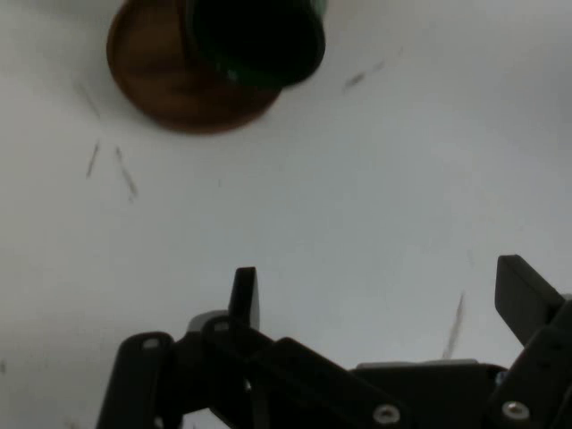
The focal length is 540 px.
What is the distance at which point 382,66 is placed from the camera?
0.462 metres

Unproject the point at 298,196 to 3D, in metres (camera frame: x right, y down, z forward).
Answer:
(0.009, -0.013, 0.405)

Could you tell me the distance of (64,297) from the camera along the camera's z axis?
14.17 inches

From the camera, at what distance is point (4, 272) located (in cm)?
36.2

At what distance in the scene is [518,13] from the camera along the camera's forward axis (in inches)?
19.64

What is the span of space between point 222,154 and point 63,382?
19.0 cm

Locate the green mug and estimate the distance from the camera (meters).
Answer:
(260,40), 0.377 meters

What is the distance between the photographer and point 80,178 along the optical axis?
0.392m

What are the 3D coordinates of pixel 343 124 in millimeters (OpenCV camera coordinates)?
(46, -72, 435)

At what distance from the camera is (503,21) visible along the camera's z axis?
0.493 m

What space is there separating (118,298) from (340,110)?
0.225 metres

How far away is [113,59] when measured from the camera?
0.420 m

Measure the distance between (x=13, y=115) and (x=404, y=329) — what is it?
1.059 feet

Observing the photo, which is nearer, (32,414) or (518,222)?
(32,414)

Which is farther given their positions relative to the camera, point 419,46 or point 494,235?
point 419,46

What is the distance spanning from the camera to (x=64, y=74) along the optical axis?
0.423 metres

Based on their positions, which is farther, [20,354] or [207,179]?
[207,179]

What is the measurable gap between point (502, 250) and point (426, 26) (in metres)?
0.211
